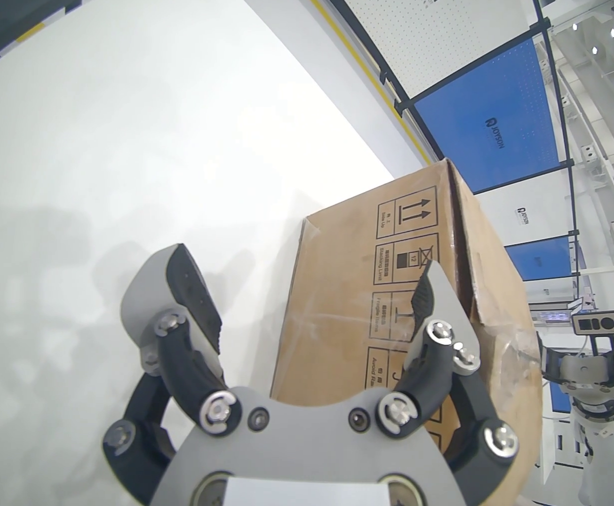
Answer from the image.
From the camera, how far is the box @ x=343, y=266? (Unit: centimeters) 21.9 cm
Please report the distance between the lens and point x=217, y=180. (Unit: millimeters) 224 mm
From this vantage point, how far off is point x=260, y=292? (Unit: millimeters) 237 mm
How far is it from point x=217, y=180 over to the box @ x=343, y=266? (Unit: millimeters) 144 mm
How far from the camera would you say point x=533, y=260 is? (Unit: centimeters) 350.4 cm
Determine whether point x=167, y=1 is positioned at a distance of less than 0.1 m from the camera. no
